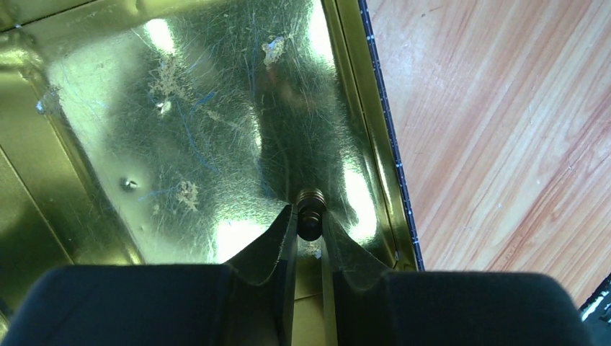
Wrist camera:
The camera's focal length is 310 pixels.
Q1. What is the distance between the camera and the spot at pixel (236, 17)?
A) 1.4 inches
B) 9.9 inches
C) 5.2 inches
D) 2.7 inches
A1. C

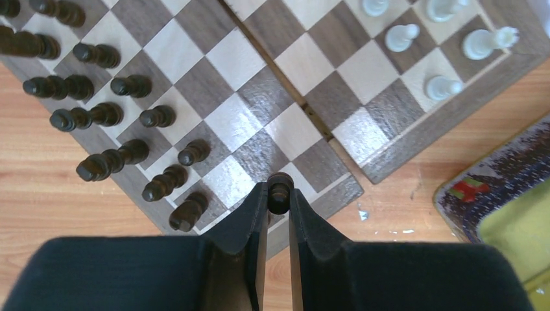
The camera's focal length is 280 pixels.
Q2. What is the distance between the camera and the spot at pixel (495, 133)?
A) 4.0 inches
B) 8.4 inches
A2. B

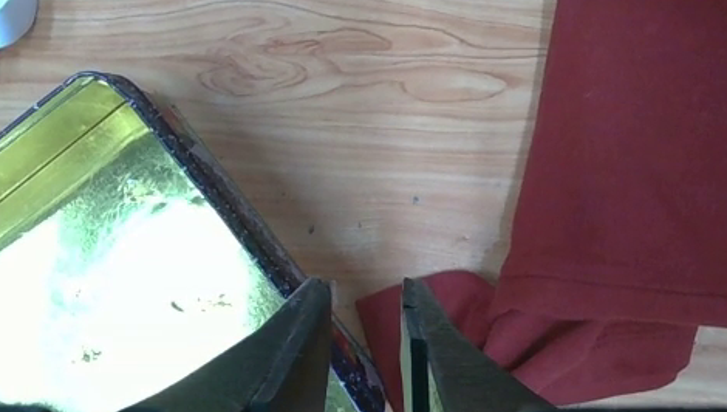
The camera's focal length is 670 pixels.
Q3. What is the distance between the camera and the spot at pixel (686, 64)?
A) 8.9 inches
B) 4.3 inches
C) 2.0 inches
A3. A

